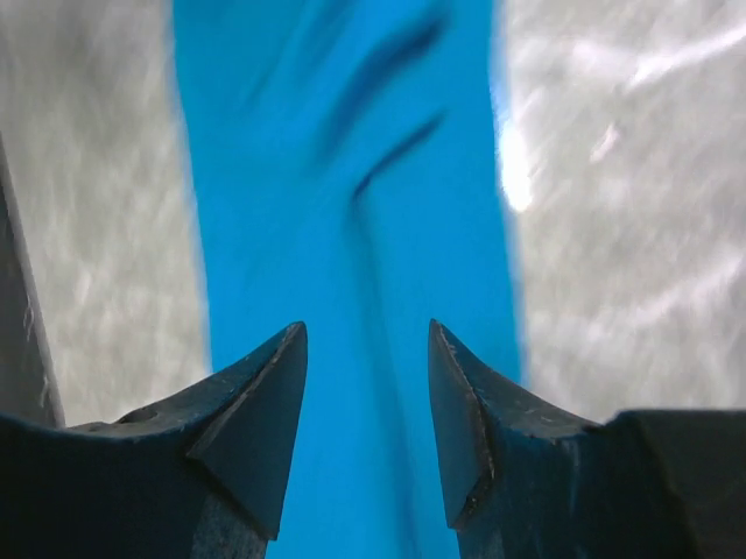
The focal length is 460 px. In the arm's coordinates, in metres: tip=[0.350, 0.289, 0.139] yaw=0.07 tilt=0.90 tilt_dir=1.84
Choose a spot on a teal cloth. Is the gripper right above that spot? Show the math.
Teal cloth: at (353, 216)
Going straight down, the gripper lands at: (427, 307)
Gap right in the image ≈ -0.044 m
Gap up in the image ≈ 0.055 m
Image right, in the arm's axes = (cos(yaw), sin(yaw)) = (cos(0.07), sin(0.07)) = (0.998, 0.070)
Image up, in the arm's axes = (-sin(yaw), cos(yaw)) = (-0.070, 0.998)
Move = gap right × image right + gap up × image up = -0.044 × (0.998, 0.070) + 0.055 × (-0.070, 0.998) = (-0.048, 0.052) m
Target = tip + move = (0.350, 0.289) + (-0.048, 0.052) = (0.302, 0.341) m
Length of the move = √((-0.048)² + 0.052²) = 0.071 m
Lined up (within 0.02 m)? 0.071 ≥ 0.02, so no
